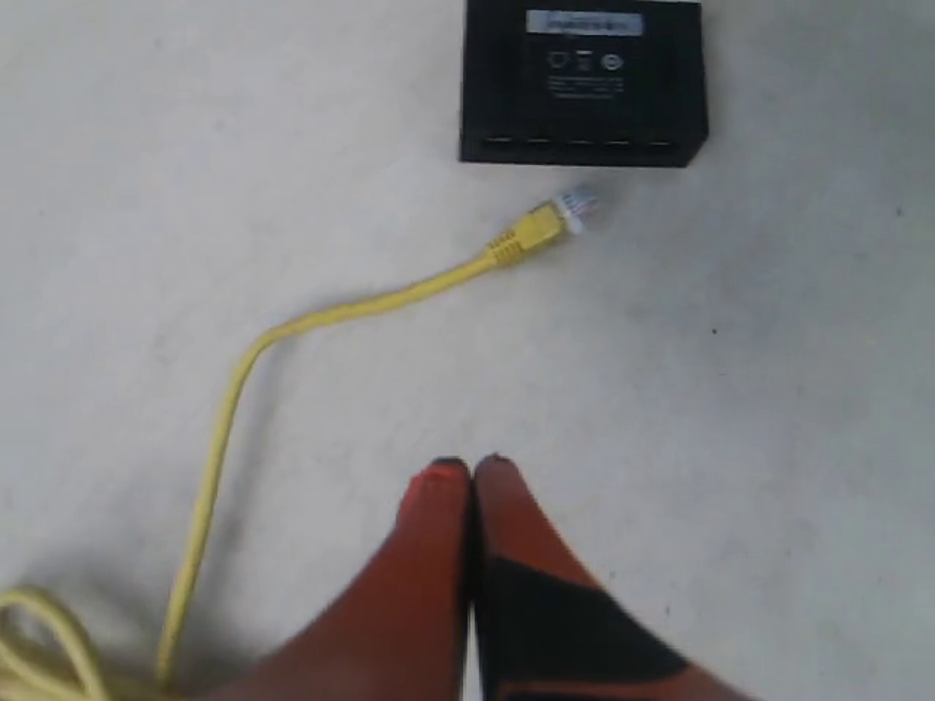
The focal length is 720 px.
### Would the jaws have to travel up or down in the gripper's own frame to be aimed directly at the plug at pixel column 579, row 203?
You'd move up.

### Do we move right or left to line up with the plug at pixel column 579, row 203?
right

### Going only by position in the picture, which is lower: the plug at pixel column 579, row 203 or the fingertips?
The fingertips are lower in the picture.

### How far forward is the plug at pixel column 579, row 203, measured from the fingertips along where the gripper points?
Something like 5.1 inches.

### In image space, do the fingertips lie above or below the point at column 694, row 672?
In the image, the fingertips are above the point at column 694, row 672.

